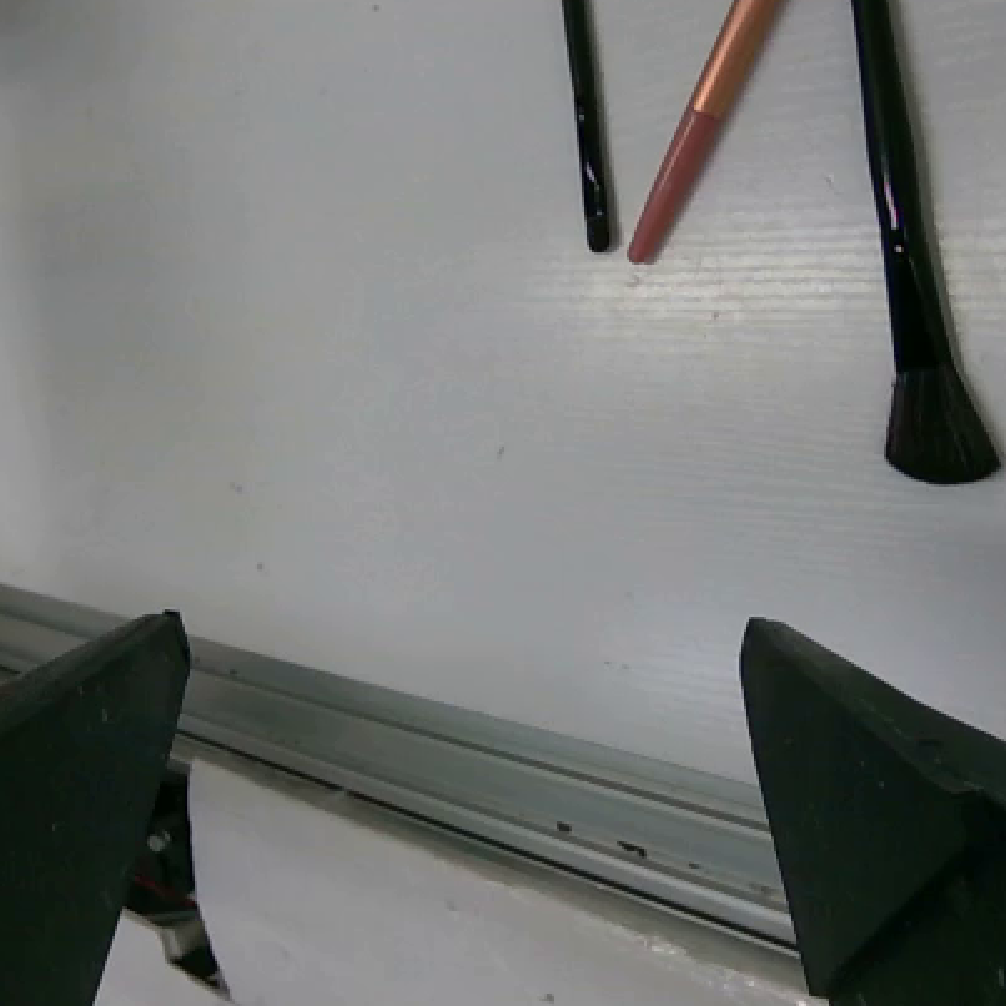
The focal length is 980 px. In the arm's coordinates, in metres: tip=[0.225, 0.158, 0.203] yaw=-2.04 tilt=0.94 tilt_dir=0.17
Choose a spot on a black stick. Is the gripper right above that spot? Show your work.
Black stick: at (577, 8)
Spot straight below the gripper: (875, 498)
Offset right in the picture: about -0.102 m
Offset up in the picture: about 0.156 m
Picture right, in the arm's axes = (cos(yaw), sin(yaw)) = (cos(-2.04), sin(-2.04)) = (-0.452, -0.892)
Picture up, in the arm's axes = (-sin(yaw), cos(yaw)) = (0.892, -0.452)
Move = offset right * picture right + offset up * picture up = -0.102 * (-0.452, -0.892) + 0.156 * (0.892, -0.452) = (0.185, 0.020) m
Goal = tip + move = (0.225, 0.158) + (0.185, 0.020) = (0.410, 0.178) m
Distance to move = sqrt(0.185^2 + 0.020^2) = 0.186 m
Lined up (within 0.02 m)? 0.186 >= 0.02, so no
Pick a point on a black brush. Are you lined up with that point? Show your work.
Black brush: at (937, 440)
Spot straight below the gripper: (875, 498)
Offset right in the picture: about 0.018 m
Offset up in the picture: about 0.019 m
Picture right, in the arm's axes = (cos(yaw), sin(yaw)) = (cos(-2.04), sin(-2.04)) = (-0.452, -0.892)
Picture up, in the arm's axes = (-sin(yaw), cos(yaw)) = (0.892, -0.452)
Move = offset right * picture right + offset up * picture up = 0.018 * (-0.452, -0.892) + 0.019 * (0.892, -0.452) = (0.009, -0.025) m
Goal = tip + move = (0.225, 0.158) + (0.009, -0.025) = (0.234, 0.133) m
Distance to move = sqrt(0.009^2 + (-0.025)^2) = 0.027 m
Lined up (within 0.02 m)? 0.027 >= 0.02, so no
